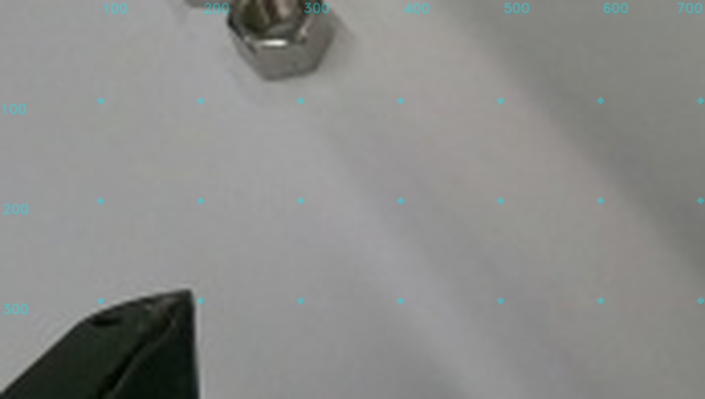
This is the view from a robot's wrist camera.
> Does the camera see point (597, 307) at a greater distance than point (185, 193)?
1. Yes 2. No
2.
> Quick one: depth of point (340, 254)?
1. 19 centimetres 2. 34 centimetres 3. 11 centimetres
1.
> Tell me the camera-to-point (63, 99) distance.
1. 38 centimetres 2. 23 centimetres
2.
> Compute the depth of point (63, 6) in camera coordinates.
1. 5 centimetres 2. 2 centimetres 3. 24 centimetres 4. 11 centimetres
3.
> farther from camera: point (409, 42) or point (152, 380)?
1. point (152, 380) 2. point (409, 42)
2.
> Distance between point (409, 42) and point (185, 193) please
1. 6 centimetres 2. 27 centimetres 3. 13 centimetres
1.
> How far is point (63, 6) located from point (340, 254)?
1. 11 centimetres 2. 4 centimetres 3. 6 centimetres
1.
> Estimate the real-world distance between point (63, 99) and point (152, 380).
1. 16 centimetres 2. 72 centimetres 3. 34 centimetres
1.
